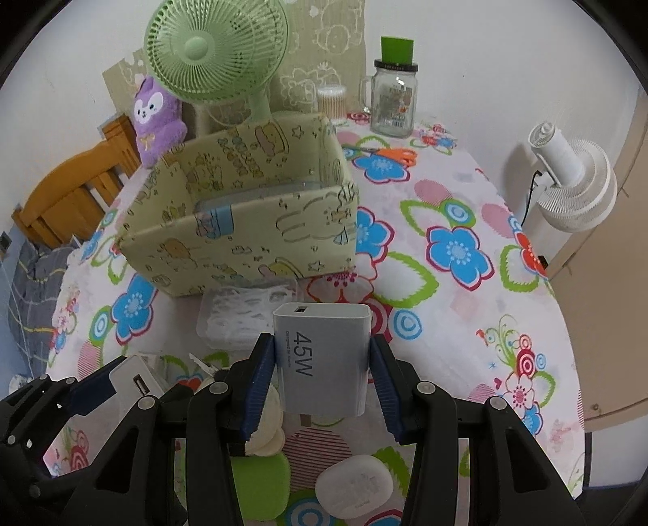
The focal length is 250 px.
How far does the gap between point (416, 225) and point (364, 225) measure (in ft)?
0.194

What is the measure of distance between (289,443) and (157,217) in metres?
0.238

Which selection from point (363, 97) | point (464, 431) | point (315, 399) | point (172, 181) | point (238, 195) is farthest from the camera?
point (363, 97)

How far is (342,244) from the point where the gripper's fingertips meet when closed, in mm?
90

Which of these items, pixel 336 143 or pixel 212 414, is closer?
pixel 212 414

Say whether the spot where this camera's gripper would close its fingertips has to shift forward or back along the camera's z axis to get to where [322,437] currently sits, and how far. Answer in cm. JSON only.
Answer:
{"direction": "forward", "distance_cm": 2.8}

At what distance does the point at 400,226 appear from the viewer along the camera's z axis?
260 mm

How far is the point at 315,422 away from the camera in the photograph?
165mm

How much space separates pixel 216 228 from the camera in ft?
0.509

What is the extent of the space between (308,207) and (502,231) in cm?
25.3

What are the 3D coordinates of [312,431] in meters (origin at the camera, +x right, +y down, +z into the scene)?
(-0.007, 0.115, 0.161)

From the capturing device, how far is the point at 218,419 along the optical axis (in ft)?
0.209

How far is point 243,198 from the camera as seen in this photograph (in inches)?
11.48

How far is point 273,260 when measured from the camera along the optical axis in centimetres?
19.4

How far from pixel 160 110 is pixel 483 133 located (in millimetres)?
752

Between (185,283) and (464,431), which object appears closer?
(464,431)

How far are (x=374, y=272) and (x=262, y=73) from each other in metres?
0.291

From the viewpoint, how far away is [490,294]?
207 mm

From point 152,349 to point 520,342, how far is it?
360 millimetres

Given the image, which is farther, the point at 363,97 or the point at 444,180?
the point at 363,97

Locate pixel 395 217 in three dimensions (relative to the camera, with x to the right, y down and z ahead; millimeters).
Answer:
(83, -68, 268)

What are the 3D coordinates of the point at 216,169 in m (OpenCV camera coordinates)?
(-0.128, -0.130, 0.263)

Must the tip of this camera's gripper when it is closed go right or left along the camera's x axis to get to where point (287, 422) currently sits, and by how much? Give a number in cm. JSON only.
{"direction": "left", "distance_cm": 2.7}

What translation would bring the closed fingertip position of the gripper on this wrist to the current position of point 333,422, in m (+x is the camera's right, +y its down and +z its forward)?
(0.007, 0.072, 0.034)

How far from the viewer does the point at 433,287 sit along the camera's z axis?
21.7 cm

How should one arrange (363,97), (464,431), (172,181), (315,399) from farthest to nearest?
(363,97) → (172,181) → (315,399) → (464,431)

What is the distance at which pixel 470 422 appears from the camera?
0.061m
